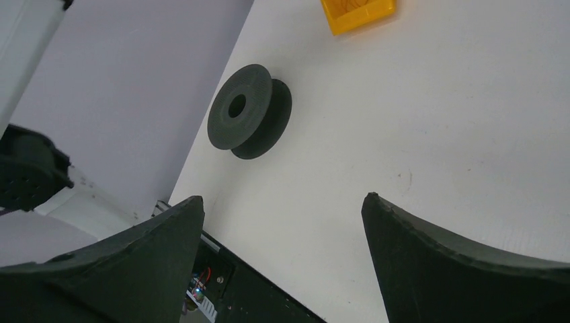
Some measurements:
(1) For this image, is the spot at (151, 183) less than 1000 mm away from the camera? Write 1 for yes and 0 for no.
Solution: 1
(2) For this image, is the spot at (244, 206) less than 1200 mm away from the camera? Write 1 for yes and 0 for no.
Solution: 1
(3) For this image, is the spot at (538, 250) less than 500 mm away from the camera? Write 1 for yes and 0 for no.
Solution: 1
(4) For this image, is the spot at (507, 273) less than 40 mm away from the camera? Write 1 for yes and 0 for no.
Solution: 0
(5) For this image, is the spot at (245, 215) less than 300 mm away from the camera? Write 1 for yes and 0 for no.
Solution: 0
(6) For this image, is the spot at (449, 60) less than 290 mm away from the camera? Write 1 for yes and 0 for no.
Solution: 0
